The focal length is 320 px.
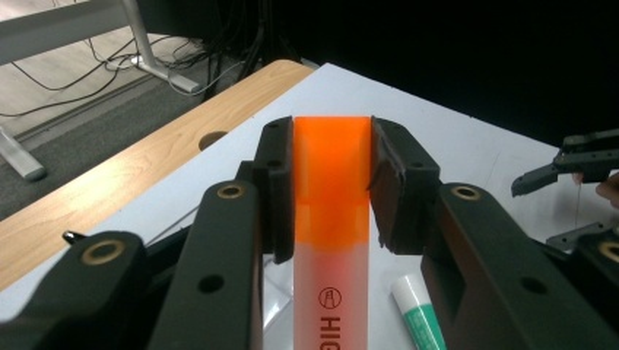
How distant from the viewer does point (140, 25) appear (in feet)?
5.082

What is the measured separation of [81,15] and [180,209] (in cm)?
153.6

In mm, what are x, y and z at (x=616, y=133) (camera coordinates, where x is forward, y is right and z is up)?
(276, 269, 37)

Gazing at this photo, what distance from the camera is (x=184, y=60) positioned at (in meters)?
1.809

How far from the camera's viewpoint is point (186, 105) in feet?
5.015

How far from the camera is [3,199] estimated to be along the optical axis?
3.582 feet

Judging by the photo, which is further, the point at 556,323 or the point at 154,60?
the point at 154,60

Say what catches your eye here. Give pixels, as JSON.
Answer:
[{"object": "orange highlighter", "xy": [330, 197]}]

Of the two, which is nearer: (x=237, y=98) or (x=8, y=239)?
(x=8, y=239)

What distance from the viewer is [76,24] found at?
136.5 cm

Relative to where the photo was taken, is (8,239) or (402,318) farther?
(8,239)

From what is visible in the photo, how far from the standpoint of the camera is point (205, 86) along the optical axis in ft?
5.396

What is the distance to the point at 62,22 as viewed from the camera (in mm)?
1323

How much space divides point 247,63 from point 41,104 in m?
0.979

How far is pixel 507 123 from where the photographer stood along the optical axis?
3.453ft

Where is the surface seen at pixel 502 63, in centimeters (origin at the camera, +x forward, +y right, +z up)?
(97.1, 59.7, 34.6)

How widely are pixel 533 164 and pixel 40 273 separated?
542mm

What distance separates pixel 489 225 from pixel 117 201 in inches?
14.81
